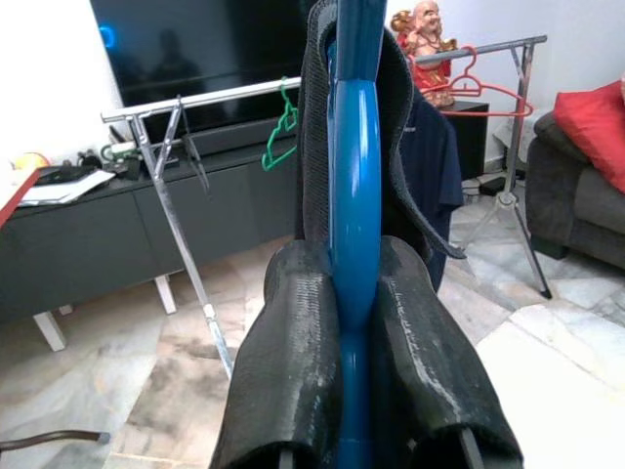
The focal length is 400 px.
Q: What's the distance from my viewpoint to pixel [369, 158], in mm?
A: 77mm
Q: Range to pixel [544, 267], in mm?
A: 1488mm
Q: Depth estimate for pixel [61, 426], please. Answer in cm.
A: 106.6cm
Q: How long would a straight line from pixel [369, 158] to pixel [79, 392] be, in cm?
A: 140.1cm
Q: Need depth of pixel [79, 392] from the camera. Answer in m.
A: 1.171m
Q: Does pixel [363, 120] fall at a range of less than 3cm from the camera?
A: No
